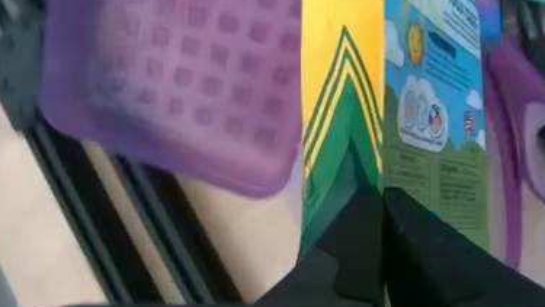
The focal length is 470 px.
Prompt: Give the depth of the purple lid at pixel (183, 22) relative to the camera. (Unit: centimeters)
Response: about 23.8cm

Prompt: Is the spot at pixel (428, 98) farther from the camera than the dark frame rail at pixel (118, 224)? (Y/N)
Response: N

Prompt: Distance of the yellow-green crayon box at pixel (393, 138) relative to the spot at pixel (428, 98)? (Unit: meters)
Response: about 0.020m

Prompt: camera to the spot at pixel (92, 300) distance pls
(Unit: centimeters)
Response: about 31.1cm

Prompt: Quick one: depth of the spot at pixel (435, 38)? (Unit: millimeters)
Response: about 123mm

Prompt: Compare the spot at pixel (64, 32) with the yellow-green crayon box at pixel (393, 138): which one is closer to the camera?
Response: the yellow-green crayon box at pixel (393, 138)

